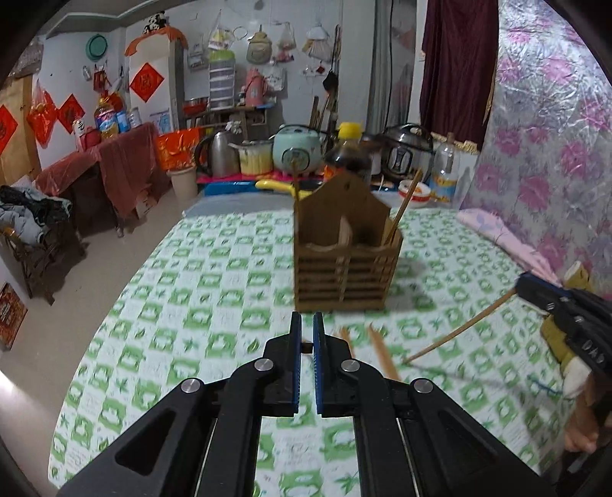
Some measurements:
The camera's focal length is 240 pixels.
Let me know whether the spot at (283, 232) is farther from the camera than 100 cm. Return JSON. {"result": false}
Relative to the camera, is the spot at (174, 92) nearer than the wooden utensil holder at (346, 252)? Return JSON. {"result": false}
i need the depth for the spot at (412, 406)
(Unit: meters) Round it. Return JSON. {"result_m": 0.06}
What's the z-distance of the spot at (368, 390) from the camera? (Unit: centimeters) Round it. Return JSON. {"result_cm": 6}
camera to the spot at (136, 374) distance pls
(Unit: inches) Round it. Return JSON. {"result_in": 9}
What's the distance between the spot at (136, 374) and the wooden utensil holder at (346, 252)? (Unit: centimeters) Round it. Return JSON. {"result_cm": 33}
